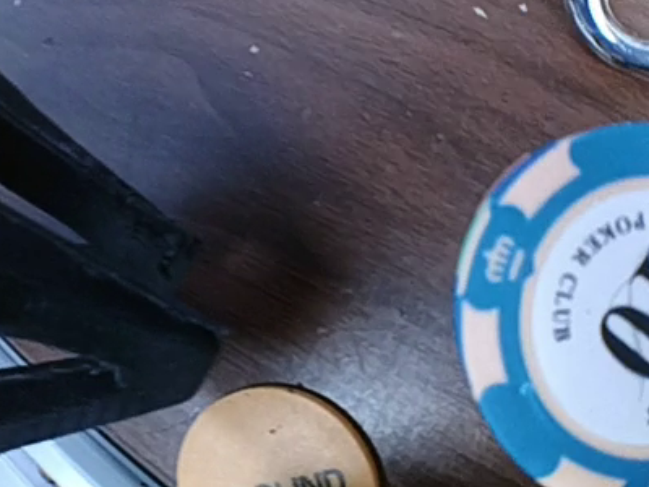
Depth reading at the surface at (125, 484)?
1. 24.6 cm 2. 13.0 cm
2
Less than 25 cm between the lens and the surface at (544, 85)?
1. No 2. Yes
2
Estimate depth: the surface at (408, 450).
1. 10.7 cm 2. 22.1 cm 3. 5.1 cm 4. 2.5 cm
1
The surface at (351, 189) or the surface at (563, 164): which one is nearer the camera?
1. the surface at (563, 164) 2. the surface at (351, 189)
1
